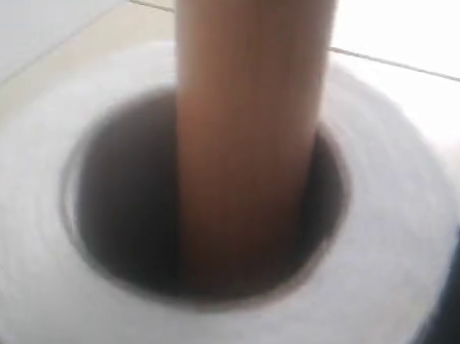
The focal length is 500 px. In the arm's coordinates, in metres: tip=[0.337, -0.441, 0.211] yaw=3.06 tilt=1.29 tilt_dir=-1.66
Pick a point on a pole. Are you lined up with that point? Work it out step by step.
Pole: pixel (257, 29)
Where the gripper would land if lowered vertically: below the image
Offset right in the image ≈ 0.004 m
Offset up in the image ≈ -0.019 m (as if seen from straight overhead; perspective puts the point's pixel above the landing spot)
Image right, in the arm's axes = (cos(yaw), sin(yaw)) = (cos(3.06), sin(3.06)) = (-0.997, 0.082)
Image up, in the arm's axes = (-sin(yaw), cos(yaw)) = (-0.082, -0.997)
Move = offset right × image right + offset up × image up = 0.004 × (-0.997, 0.082) + (-0.019) × (-0.082, -0.997) = (-0.002, 0.019) m
Goal = tip + move = (0.337, -0.441) + (-0.002, 0.019) = (0.335, -0.422) m
Distance to move = √((-0.002)² + 0.019²) = 0.019 m
Lined up (within 0.02 m)? 0.019 < 0.02, so yes
